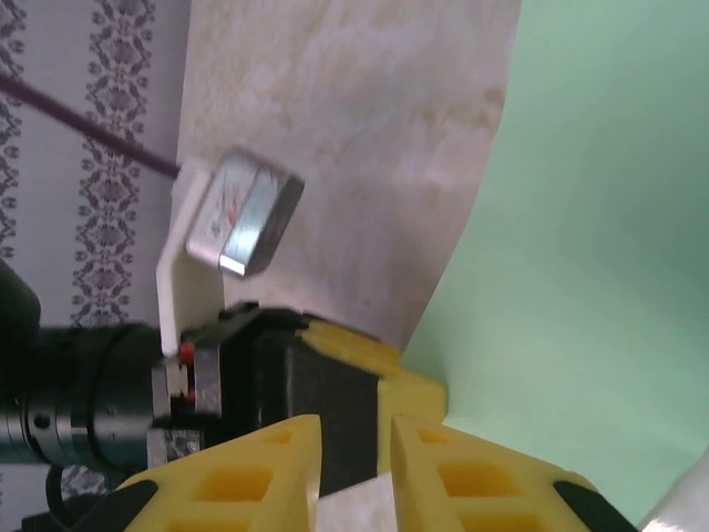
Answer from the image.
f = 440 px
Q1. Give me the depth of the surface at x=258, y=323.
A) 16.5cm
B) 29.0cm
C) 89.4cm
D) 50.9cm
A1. A) 16.5cm

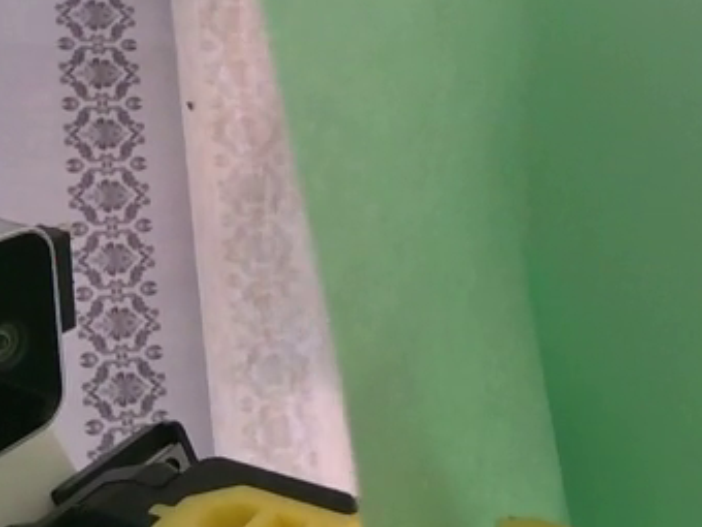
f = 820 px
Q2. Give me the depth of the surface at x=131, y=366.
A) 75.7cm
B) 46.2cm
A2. A) 75.7cm

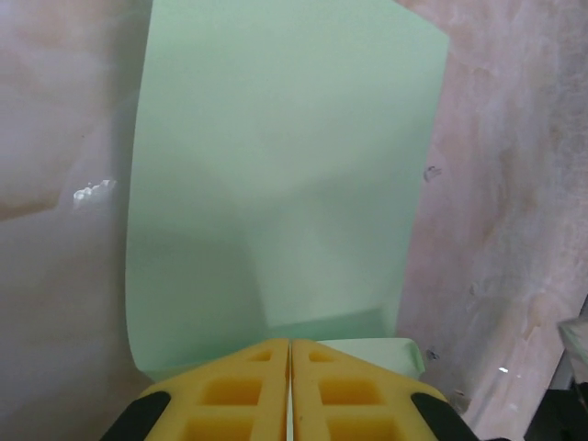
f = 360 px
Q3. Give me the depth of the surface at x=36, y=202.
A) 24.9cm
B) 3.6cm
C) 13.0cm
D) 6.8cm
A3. D) 6.8cm

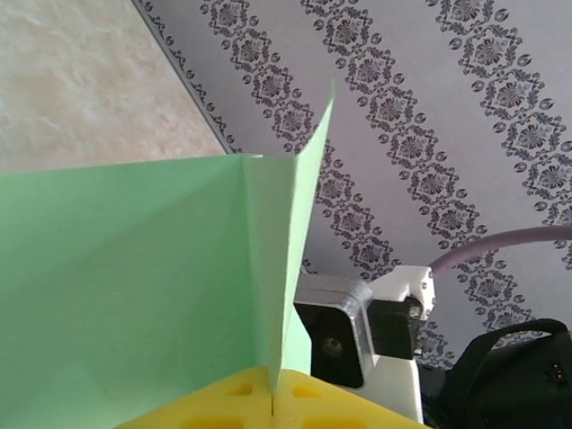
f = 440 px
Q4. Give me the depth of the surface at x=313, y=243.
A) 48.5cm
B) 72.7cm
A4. B) 72.7cm

